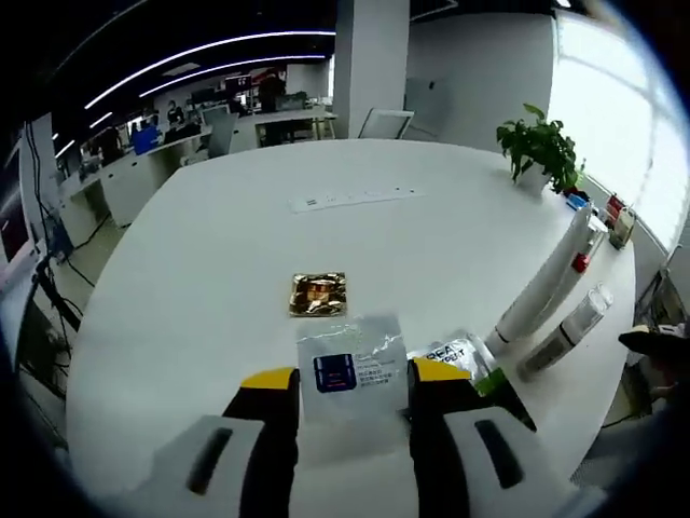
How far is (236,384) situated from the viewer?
0.564 ft

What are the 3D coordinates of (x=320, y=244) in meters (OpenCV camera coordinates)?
(-0.042, -0.021, 0.334)

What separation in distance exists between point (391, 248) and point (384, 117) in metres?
0.950

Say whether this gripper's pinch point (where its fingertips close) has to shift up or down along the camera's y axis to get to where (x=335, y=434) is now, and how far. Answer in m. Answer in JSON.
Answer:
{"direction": "down", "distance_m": 0.095}

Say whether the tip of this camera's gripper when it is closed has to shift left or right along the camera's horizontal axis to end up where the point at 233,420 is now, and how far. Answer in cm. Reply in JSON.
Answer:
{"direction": "left", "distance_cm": 3.7}

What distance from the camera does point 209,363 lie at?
18.3 cm

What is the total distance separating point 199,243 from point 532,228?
2.334ft

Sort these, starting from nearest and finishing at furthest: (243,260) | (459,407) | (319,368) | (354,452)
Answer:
(459,407) → (319,368) → (354,452) → (243,260)

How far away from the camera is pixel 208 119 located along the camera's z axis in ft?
7.089

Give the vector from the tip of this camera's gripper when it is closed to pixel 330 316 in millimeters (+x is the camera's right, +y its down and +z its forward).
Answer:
(-18, 12, 116)

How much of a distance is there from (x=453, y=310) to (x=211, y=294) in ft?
0.990

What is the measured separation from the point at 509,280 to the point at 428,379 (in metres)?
0.295

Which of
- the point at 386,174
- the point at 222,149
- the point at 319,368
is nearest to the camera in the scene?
the point at 319,368

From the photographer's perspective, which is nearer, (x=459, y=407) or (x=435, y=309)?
(x=459, y=407)

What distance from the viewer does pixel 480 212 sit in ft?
1.474

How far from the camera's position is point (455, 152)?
92.3 cm

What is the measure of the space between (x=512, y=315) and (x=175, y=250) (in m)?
0.482

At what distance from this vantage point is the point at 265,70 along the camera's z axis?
10.485 feet

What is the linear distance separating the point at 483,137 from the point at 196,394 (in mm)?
2982

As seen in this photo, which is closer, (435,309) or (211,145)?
(435,309)

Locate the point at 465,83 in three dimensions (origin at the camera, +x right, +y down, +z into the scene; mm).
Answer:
(1424, -2151, 1904)

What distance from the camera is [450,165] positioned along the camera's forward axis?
0.711 metres

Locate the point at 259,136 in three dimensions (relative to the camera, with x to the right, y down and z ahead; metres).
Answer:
(-0.918, -1.241, 1.948)

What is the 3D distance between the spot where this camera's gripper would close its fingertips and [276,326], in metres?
0.129

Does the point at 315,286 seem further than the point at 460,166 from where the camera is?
No

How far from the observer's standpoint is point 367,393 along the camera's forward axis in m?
0.102

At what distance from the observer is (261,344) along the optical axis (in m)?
0.208
